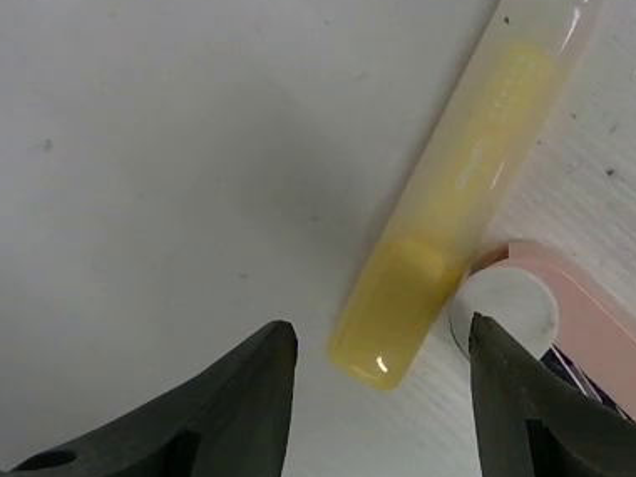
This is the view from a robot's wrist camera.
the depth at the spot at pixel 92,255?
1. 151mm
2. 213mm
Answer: 2. 213mm
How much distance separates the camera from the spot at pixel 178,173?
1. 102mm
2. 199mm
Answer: 2. 199mm
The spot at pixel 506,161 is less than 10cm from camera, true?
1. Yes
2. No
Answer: 2. No
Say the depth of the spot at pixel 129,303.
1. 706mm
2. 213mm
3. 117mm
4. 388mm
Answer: 2. 213mm
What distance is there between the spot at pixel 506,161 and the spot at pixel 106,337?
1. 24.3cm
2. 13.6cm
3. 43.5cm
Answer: 2. 13.6cm
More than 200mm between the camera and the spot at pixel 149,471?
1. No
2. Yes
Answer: 1. No
